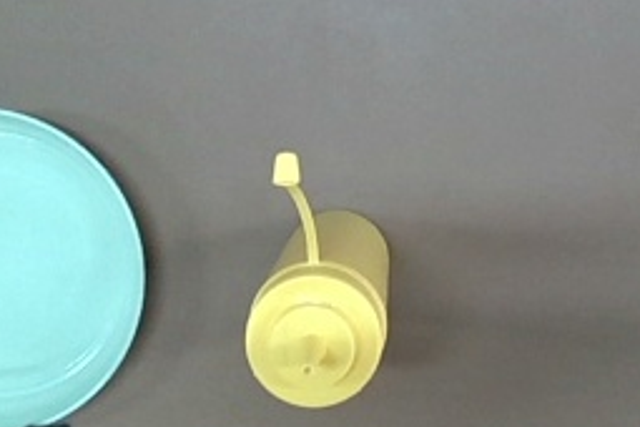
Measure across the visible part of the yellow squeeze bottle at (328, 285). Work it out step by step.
Real size ≈ 5.2 cm
Opposite edges: (273, 276), (384, 295)
Size in the image = √((384 − 273)² + (295 − 276)²) = 113 px
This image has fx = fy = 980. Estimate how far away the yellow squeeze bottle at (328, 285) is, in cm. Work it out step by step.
Distance from the camera = focal length × real size ÷ size in the image = 980 × 5.2 ÷ 113 = 45.1 cm
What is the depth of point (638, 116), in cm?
58.9
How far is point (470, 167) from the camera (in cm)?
59.1
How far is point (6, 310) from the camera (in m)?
0.589
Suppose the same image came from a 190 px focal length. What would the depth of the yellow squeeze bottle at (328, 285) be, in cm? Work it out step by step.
Distance from the camera = focal length × real size ÷ size in the image = 190 × 5.2 ÷ 113 = 8.7 cm
